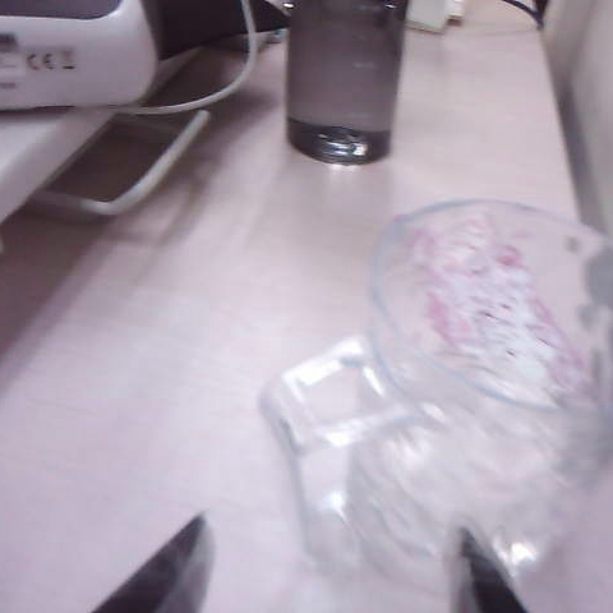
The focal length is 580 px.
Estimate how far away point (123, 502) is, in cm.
18.5
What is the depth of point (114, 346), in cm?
23.1
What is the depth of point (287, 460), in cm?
20.4
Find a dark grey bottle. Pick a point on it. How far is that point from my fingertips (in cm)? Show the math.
Where the fingertips would meet: pixel (326, 540), depth ≈ 9.5 cm
Dark grey bottle: pixel (345, 44), depth ≈ 31.9 cm
Ahead = object depth - fingertip depth = 31.9 - 9.5 = 22.4 cm
Right of the fingertips ≈ -1.2 cm
Down from the fingertips ≈ -18.3 cm
Distance = √(ahead² + right² + down²) = √(22.4² + (-1.2)² + (-18.3)²) = 28.9 cm
